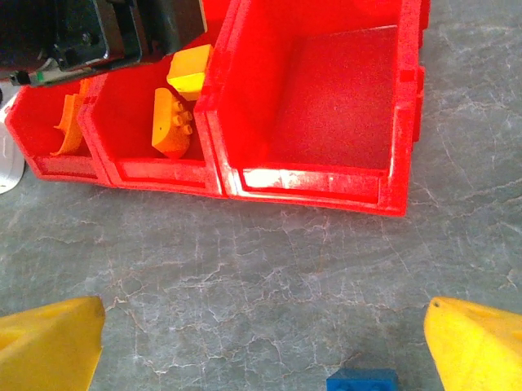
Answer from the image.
(1) In the camera's view, which direction should the gripper travel to get farther from the blue lego seen at (345, 379), right or left? Return JSON.
Solution: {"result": "left"}
(2) Going to the yellow lego seen at (189, 64) after the blue lego seen at (345, 379), would the gripper head right or left? Return JSON.
Solution: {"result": "left"}
